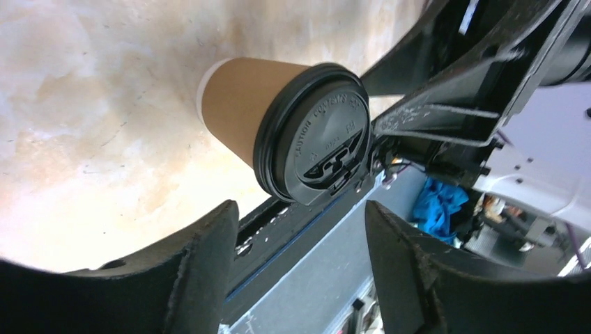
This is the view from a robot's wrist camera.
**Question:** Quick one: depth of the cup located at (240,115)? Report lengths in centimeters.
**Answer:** 17.5 cm

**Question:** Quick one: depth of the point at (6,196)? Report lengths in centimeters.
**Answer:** 15.8 cm

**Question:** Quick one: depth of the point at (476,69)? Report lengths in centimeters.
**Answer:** 17.8 cm

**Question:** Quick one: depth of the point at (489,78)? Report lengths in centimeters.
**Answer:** 19.0 cm

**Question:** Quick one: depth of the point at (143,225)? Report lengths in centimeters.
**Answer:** 22.7 cm

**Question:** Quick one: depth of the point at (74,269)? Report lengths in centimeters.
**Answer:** 20.1 cm

